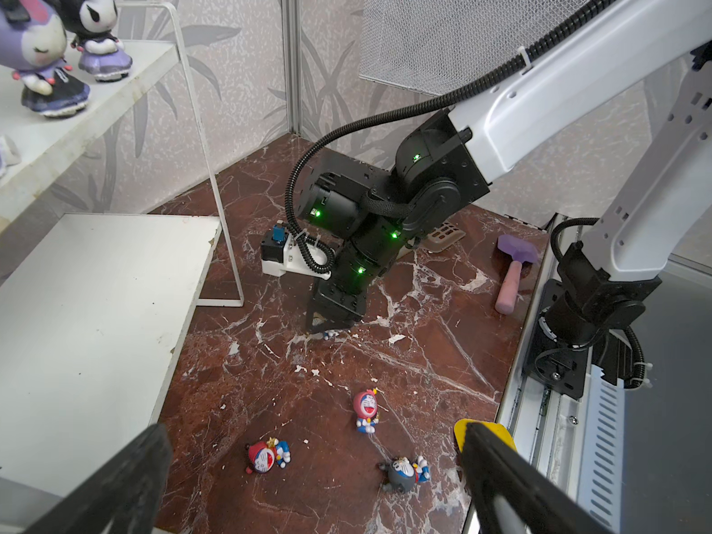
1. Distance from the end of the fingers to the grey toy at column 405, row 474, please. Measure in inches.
11.5
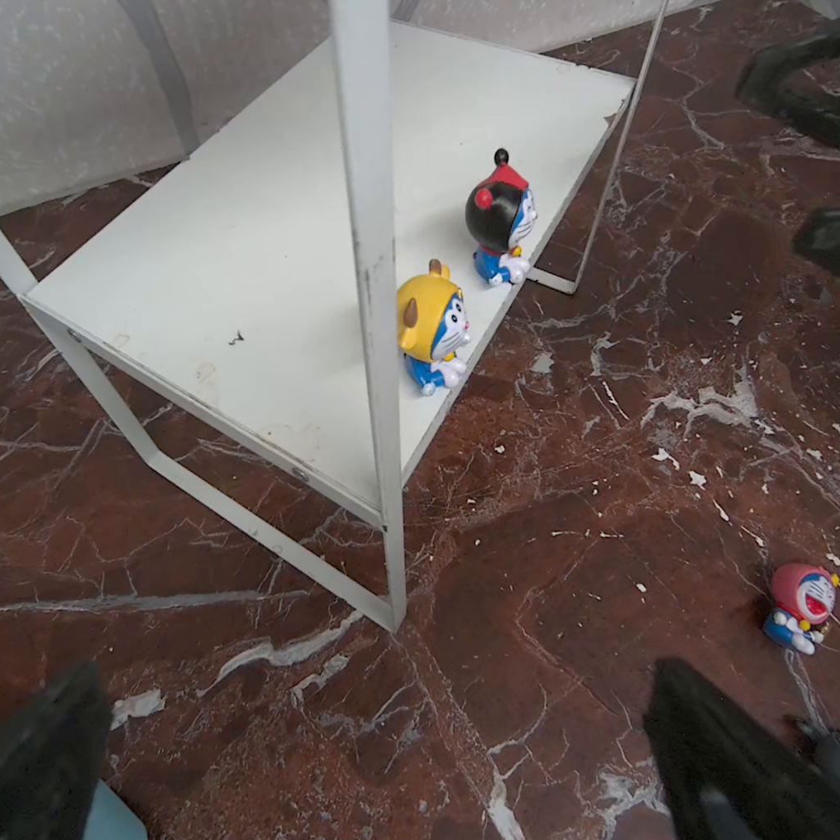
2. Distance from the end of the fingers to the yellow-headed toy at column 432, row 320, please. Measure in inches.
4.7
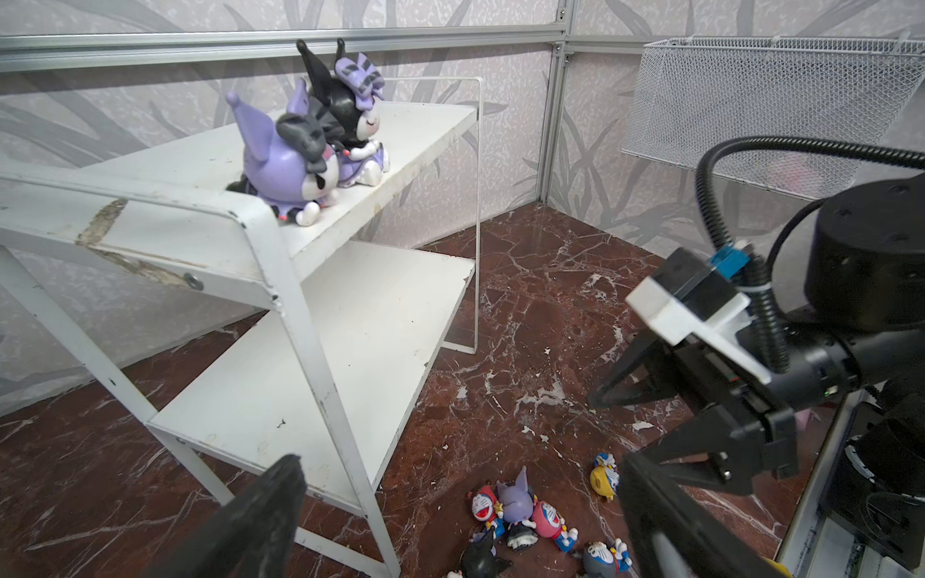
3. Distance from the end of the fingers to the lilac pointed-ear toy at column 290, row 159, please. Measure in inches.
4.6
